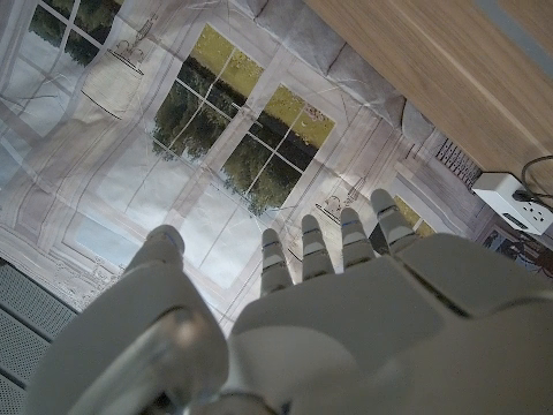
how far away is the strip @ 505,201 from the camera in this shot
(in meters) 0.521 meters
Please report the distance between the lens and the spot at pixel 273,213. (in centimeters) 53.7 centimeters
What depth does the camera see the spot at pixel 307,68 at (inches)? 22.1 inches
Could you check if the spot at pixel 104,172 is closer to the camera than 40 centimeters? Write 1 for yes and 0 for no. 0
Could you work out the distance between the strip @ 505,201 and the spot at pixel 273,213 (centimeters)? 47.7 centimeters
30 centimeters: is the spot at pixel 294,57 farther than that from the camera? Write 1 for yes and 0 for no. 1
